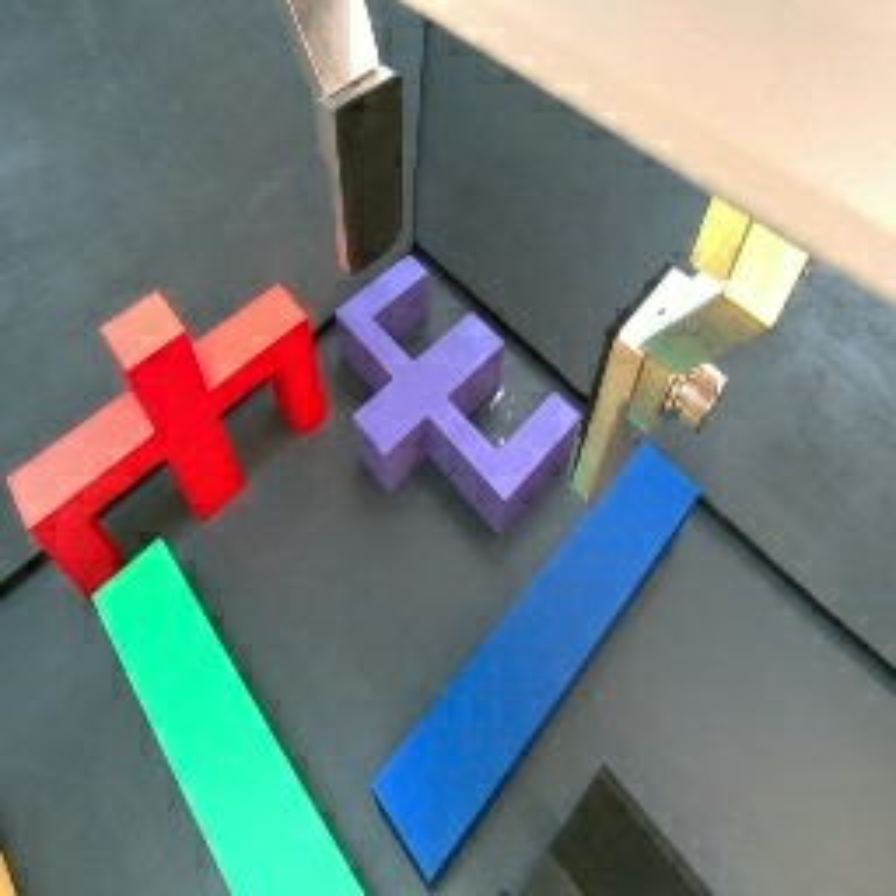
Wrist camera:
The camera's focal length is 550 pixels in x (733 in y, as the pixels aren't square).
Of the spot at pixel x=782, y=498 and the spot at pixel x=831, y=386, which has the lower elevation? the spot at pixel x=782, y=498
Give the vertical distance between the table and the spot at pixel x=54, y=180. around 10.5 centimeters
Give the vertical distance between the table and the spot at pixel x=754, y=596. around 0.0 centimeters
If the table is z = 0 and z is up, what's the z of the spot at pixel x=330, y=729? around 0.0 centimeters
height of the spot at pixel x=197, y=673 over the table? around 3.6 centimeters
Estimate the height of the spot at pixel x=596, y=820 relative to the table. around 2.6 centimeters
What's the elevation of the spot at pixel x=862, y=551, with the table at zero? around 3.1 centimeters
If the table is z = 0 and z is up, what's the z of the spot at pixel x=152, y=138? around 10.2 centimeters
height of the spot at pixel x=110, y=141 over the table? around 10.7 centimeters
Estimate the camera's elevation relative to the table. around 27.9 centimeters
